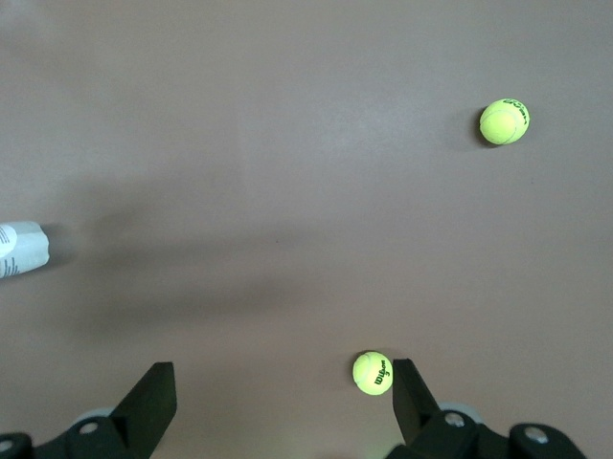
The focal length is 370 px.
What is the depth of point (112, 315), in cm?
65.5
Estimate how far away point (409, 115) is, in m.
0.593
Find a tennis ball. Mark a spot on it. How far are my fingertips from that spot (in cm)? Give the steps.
Where the fingertips would meet: pixel (284, 365), depth ≈ 16.4 cm
Tennis ball: pixel (505, 120), depth ≈ 54.1 cm
Forward = object depth − fingertip depth = 54.1 − 16.4 = 37.7 cm
Right of the fingertips ≈ 29.9 cm
Down from the fingertips ≈ -22.3 cm
Distance = √(forward² + right² + down²) = √(37.7² + 29.9² + (-22.3)²) = 53.0 cm
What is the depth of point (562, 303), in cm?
63.6
